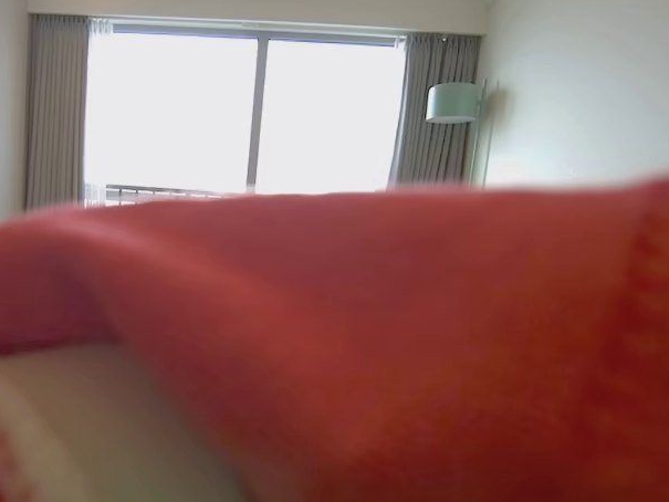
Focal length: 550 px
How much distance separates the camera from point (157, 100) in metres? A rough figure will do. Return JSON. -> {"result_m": 3.6}
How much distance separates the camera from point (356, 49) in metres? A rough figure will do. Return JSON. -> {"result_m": 3.7}
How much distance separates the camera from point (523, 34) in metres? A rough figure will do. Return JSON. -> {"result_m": 3.2}
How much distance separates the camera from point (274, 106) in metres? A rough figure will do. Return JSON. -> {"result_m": 3.7}
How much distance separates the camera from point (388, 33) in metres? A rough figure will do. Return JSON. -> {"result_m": 3.7}
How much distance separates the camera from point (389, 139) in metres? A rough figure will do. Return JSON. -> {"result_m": 3.8}
